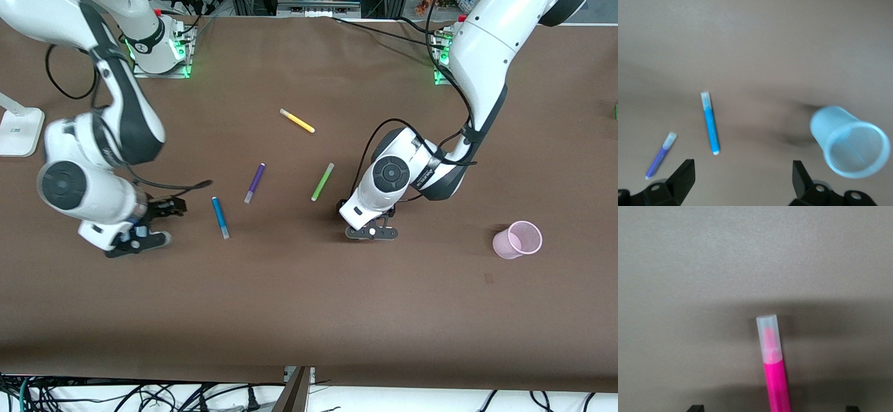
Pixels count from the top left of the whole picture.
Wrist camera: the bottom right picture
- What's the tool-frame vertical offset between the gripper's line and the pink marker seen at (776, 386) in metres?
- Go 0.007 metres up.
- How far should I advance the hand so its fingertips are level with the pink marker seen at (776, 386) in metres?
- Something like 0.027 metres.
